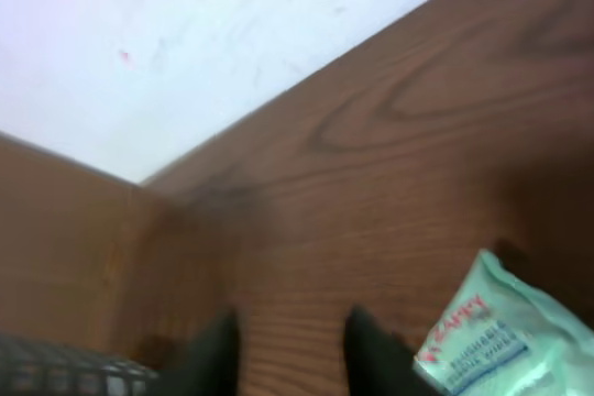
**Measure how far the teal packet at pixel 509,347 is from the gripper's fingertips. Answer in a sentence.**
The separation between the fingertips and the teal packet at pixel 509,347 measures 12.9 cm.

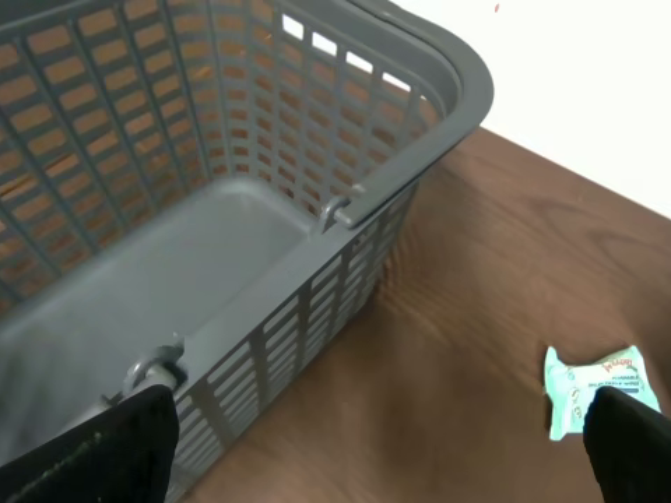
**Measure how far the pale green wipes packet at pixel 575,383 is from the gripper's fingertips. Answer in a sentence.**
The separation between the fingertips and the pale green wipes packet at pixel 575,383 measures 39.0 cm.

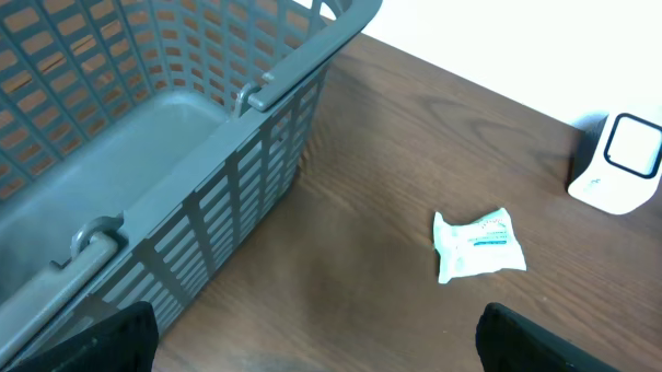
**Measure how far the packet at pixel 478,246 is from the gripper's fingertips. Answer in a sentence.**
The separation between the fingertips and the packet at pixel 478,246 measures 39.4 cm.

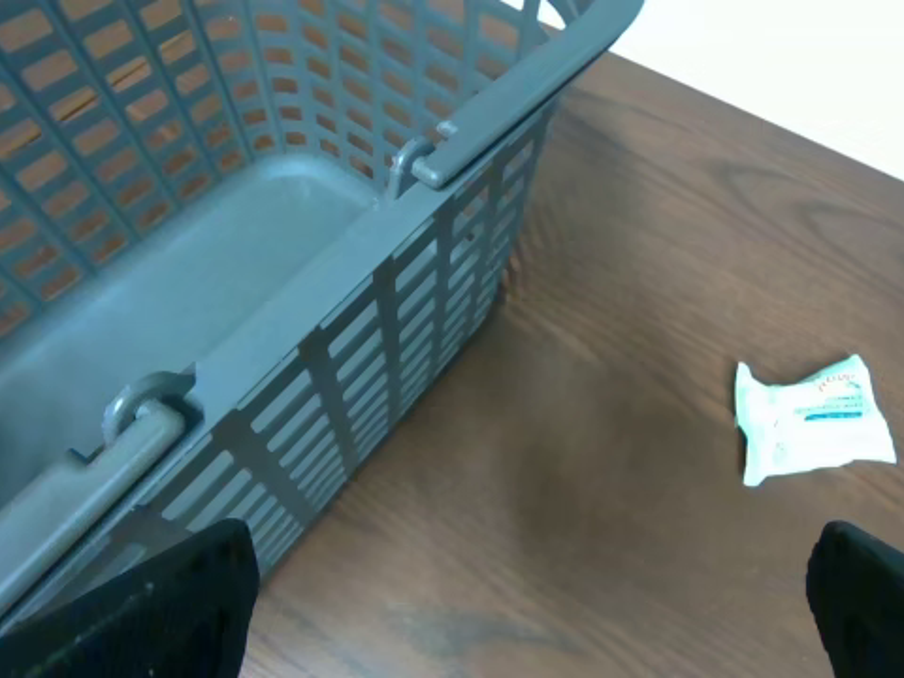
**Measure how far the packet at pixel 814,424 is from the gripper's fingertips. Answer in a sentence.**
The separation between the fingertips and the packet at pixel 814,424 measures 39.3 cm.

